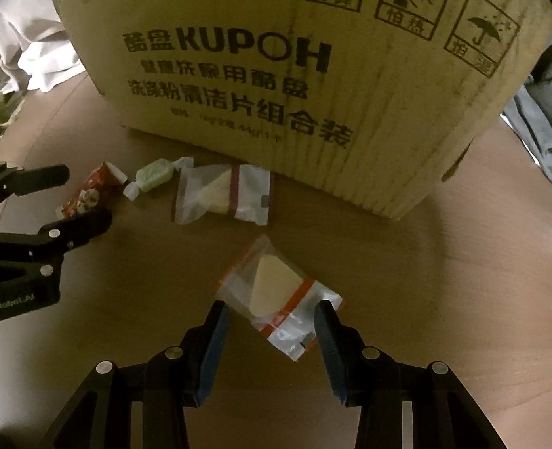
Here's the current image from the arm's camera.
depth from camera for pixel (225, 160)
6.2 in

Which one is less deep in the scene, pixel (156, 159) or pixel (173, 363)?
Pixel (173, 363)

Tell me the distance from the camera to pixel (230, 352).
4.5 in

How far is pixel (258, 393) from me, looking through this camera?
4.2 in

How far away from the viewer does pixel (307, 184) sit?
5.7 in

the depth at pixel (306, 228)?
5.6 in

